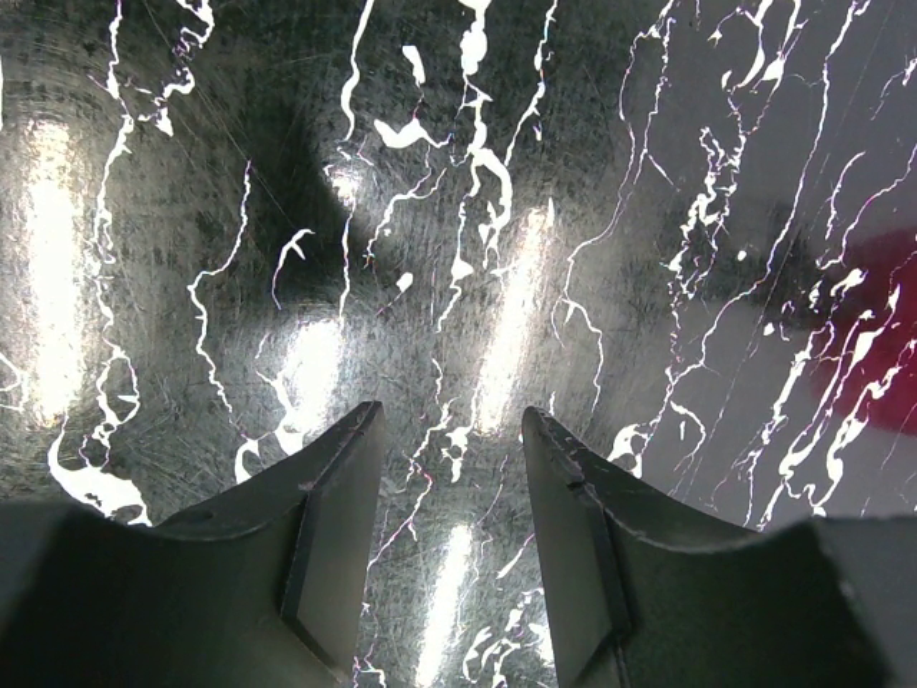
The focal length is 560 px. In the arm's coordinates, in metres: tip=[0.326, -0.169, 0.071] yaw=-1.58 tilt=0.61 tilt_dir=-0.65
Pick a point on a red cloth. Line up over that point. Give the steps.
Red cloth: pixel (886, 257)
Where the gripper would land: (390, 343)
Offset right in the image ≈ 0.265 m
Offset up in the image ≈ 0.014 m
Image right, in the arm's axes = (cos(yaw), sin(yaw)) = (cos(-1.58), sin(-1.58)) = (-0.009, -1.000)
Image up, in the arm's axes = (-sin(yaw), cos(yaw)) = (1.000, -0.009)
Move = offset right × image right + offset up × image up = 0.265 × (-0.009, -1.000) + 0.014 × (1.000, -0.009) = (0.012, -0.265) m
New position = tip + move = (0.326, -0.169) + (0.012, -0.265) = (0.338, -0.434) m
Length of the move = √(0.012² + (-0.265)²) = 0.265 m
Lined up already (within 0.02 m)? 0.265 ≥ 0.02, so no
